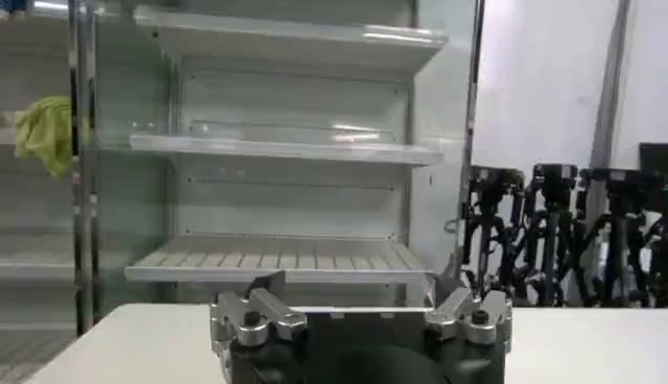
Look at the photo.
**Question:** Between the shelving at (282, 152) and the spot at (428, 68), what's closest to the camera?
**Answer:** The shelving at (282, 152).

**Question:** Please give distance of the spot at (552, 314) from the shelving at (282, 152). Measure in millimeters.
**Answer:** About 734mm, straight-line.

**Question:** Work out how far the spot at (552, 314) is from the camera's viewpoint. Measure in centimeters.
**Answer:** Around 65cm.

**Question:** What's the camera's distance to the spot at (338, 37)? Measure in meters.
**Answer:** The depth is 0.99m.

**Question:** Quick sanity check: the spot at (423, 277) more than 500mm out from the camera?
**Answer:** yep

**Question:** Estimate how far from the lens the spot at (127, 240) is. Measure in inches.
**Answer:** The spot at (127, 240) sits about 40in away.

